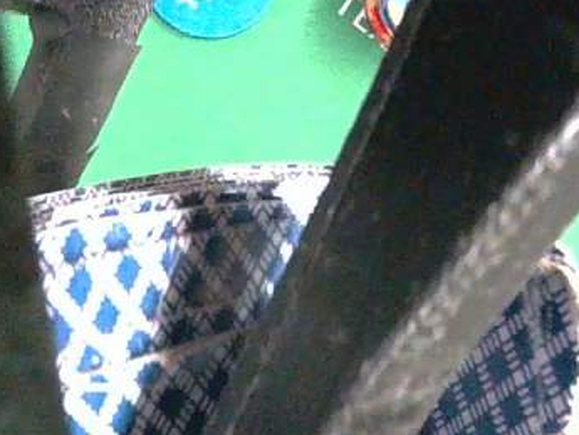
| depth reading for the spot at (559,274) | 6 cm |
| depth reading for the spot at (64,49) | 10 cm |
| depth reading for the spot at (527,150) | 4 cm |
